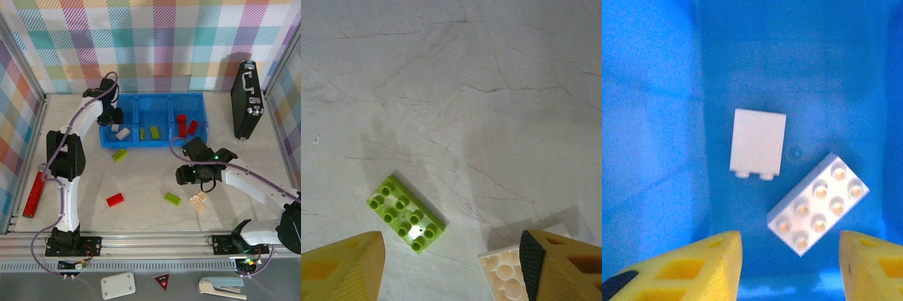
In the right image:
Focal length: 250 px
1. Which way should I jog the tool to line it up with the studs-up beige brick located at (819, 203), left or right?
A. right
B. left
A
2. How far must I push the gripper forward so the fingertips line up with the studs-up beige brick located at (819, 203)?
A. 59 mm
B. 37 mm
A
